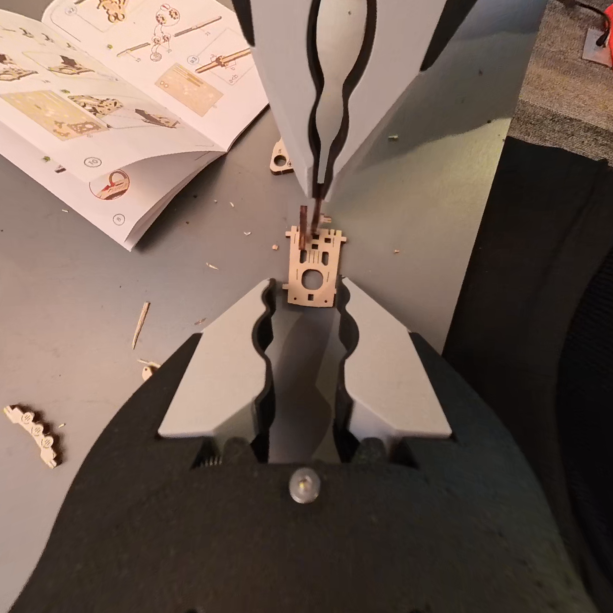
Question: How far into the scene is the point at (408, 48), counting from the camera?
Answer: It's roughly 86mm from the lens.

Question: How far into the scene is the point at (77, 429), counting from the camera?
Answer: It's roughly 140mm from the lens.

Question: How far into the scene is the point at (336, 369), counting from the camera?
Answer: It's roughly 148mm from the lens.

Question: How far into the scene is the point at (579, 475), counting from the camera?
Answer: It's roughly 125mm from the lens.

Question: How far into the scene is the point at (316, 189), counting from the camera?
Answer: It's roughly 136mm from the lens.

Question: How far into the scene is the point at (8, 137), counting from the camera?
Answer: It's roughly 147mm from the lens.

